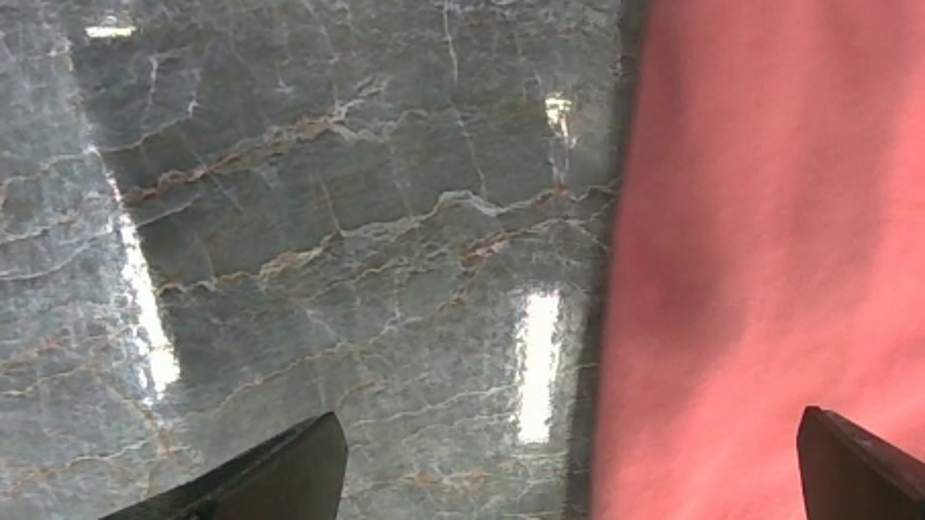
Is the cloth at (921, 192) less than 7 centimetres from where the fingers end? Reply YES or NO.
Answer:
NO
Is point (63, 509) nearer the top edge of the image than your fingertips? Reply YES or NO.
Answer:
NO
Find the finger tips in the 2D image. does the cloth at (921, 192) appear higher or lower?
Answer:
higher
